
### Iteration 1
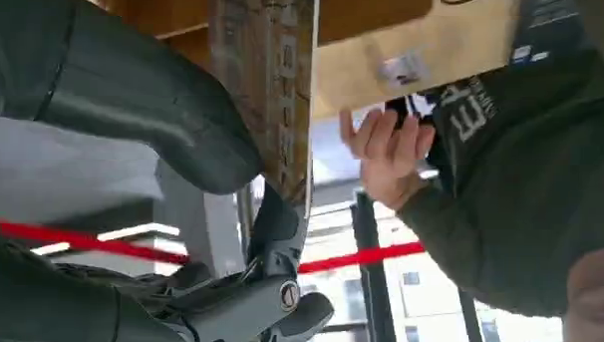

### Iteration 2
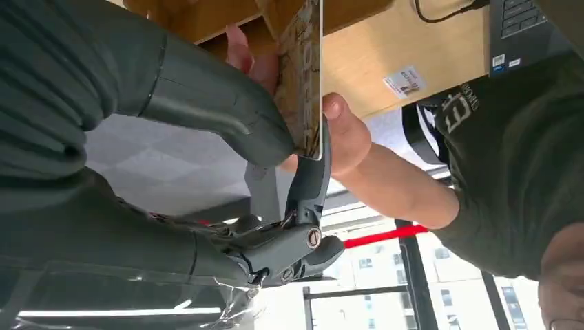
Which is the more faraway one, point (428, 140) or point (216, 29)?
point (428, 140)

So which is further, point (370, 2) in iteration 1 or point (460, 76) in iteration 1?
point (460, 76) in iteration 1

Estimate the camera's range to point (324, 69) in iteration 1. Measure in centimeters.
57.6

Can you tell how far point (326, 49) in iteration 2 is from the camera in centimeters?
44.8

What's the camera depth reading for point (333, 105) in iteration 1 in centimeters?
67.3

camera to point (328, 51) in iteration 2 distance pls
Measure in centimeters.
45.1

